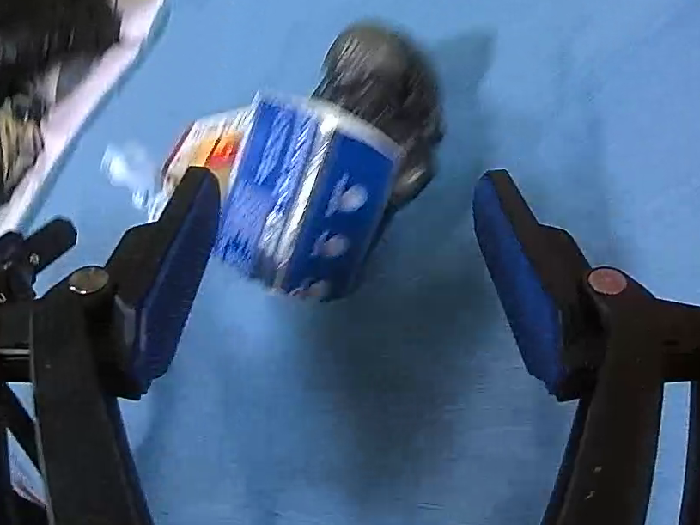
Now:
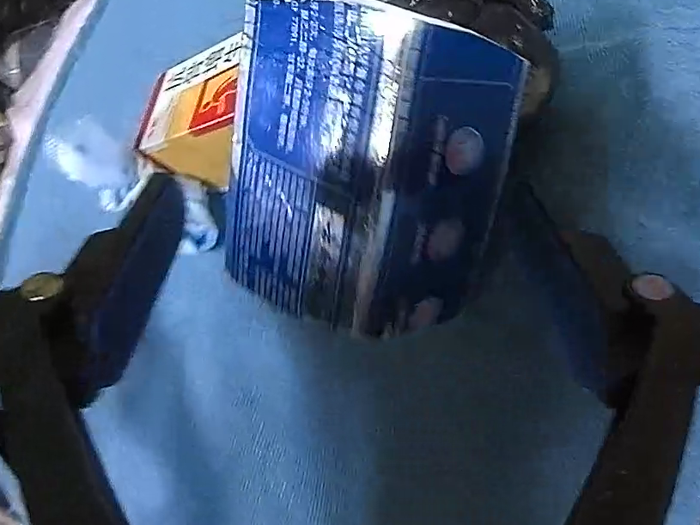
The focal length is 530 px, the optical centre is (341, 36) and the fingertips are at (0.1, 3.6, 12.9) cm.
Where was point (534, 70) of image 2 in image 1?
[414, 163]
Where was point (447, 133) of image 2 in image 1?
[348, 187]
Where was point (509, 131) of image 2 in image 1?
[380, 194]
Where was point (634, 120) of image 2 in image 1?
[468, 210]
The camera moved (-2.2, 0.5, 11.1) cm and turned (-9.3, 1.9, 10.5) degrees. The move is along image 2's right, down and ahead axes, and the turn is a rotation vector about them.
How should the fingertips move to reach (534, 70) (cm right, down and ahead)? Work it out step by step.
Same point in image 1: (414, 163)
Lens distortion: small
Without the rotation = (414, 163) rotated by (9.3, -1.9, -10.5) degrees = (408, 62)
Parallax in x = 408 − 534 = -126 px
Pixels from centre = 408 − 341 = 67 px
Depth = (focal length × move right − pixels from centre × move ahead) ÷ parallax = (530 × (-2.2) − 67 × 11.1) ÷ (-126) = (-1166 − 743.7) ÷ (-126) = -1909.7 ÷ (-126) = 15.2 cm
Right of the camera ≈ 5.8 cm
Down from the camera ≈ 1.0 cm
From the fingertips = (right, down, depth) − fingertips = (5.8, 1.0, 15.2) − (0.1, 3.6, 12.9) = (5.7, -2.6, 2.3) cm
Would closing now pinch that exact spot? no
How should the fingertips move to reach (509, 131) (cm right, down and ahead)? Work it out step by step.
Same point in image 1: (380, 194)
Lens distortion: small
Without the rotation = (380, 194) rotated by (9.3, -1.9, -10.5) degrees = (381, 96)
Parallax in x = 381 − 509 = -128 px
Pixels from centre = 381 − 341 = 40 px
Depth = (focal length × move right − pixels from centre × move ahead) ÷ parallax = (530 × (-2.2) − 40 × 11.1) ÷ (-128) = (-1166 − 444) ÷ (-128) = -1610 ÷ (-128) = 12.6 cm
Right of the camera ≈ 4.2 cm
Down from the camera ≈ 2.4 cm
From the fingertips = (right, down, depth) − fingertips = (4.2, 2.4, 12.6) − (0.1, 3.6, 12.9) = (4.1, -1.2, -0.3) cm
Would closing now pinch that exact spot? maybe
